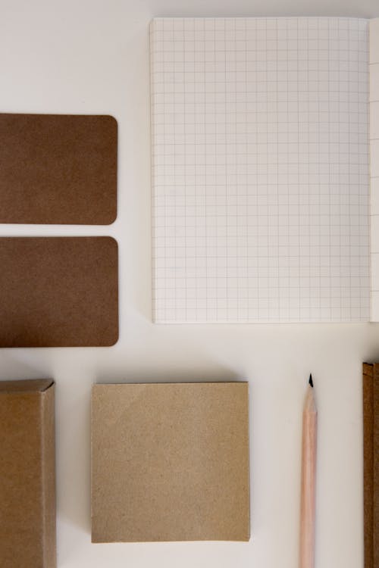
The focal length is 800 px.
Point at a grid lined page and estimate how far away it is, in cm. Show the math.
Location: (259, 170)
Endpoints: (257, 18), (261, 320)
Span in pixels = √((261 − 257)² + (320 − 18)²) = 302 px
Physical span ≈ 14.7 cm
Depth = focal length × physical span ÷ span in pixels = 800 × 14.7 ÷ 302 = 38.9 cm
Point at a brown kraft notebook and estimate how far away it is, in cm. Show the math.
Location: (170, 463)
Endpoints: (124, 541), (215, 382)
Span in pixels = √((215 − 124)² + (541 − 382)²) = 183 px
Physical span ≈ 8.9 cm
Depth = focal length × physical span ÷ span in pixels = 800 × 8.9 ÷ 183 = 38.9 cm
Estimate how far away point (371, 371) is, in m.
0.390
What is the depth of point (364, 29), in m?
0.387
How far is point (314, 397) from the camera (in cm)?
39.9
